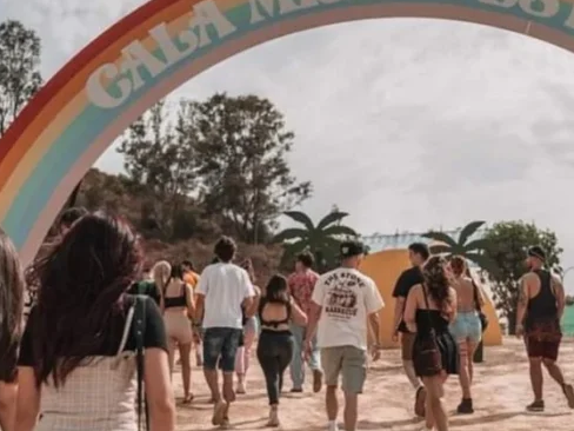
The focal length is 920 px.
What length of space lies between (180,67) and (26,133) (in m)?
1.49

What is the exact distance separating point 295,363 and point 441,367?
15.2 ft

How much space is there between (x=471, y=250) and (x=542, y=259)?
665 inches

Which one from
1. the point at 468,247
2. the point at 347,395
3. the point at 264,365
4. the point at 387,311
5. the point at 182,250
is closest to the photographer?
the point at 347,395

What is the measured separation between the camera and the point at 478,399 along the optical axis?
10578mm

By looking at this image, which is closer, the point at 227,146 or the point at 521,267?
the point at 521,267

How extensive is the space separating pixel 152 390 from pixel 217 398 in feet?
20.6

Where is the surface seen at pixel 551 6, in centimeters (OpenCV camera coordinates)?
(240, -190, 827)

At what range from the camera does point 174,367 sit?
1494cm

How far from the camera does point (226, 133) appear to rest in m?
52.0

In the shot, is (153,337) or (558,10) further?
(558,10)

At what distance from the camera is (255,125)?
170ft

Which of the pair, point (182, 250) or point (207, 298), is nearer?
point (207, 298)

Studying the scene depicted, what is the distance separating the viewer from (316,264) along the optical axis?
3104 cm

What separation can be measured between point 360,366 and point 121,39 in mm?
3636

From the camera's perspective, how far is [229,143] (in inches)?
2051

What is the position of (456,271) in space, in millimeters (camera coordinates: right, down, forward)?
(1764, 578, 9500)

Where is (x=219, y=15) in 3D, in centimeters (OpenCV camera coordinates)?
(-61, -181, 830)

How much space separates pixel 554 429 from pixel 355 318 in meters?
2.59

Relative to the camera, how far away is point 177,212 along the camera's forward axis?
51.1 metres

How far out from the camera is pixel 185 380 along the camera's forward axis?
10.2m

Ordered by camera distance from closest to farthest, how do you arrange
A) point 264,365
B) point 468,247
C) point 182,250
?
point 264,365
point 468,247
point 182,250

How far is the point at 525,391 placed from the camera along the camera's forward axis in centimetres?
1133
